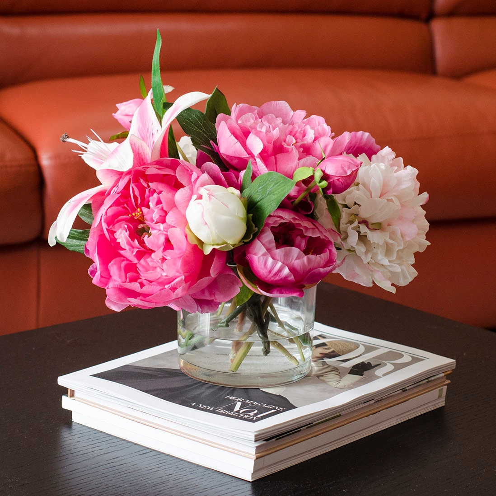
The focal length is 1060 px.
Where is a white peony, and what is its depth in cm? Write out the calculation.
Position in the image: (381, 223)
Opposite edges: (376, 283), (388, 147)
Apparent size = sqrt((388 - 376)**2 + (283 - 147)**2) = 137 px
Real size ~ 12.2 cm
Depth = focal length * real size / apparent size = 1060 * 12.2 / 137 = 94.4 cm
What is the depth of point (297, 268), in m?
0.88
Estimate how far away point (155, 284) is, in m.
0.89
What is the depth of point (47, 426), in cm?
98.6
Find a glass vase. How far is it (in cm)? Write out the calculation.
Position in the image: (249, 342)
Opposite edges: (178, 353), (312, 330)
Apparent size = sqrt((312 - 178)**2 + (353 - 330)**2) = 136 px
Real size ~ 12.8 cm
Depth = focal length * real size / apparent size = 1060 * 12.8 / 136 = 99.8 cm
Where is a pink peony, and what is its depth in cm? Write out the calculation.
Position in the image: (155, 243)
Opposite edges: (122, 173), (186, 310)
Apparent size = sqrt((186 - 122)**2 + (310 - 173)**2) = 151 px
Real size ~ 12.9 cm
Depth = focal length * real size / apparent size = 1060 * 12.9 / 151 = 90.6 cm
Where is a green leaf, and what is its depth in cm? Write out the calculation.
Position in the image: (157, 79)
Opposite edges: (156, 30), (161, 120)
Apparent size = sqrt((161 - 156)**2 + (120 - 30)**2) = 90 px
Real size ~ 8.1 cm
Depth = focal length * real size / apparent size = 1060 * 8.1 / 90 = 95.4 cm
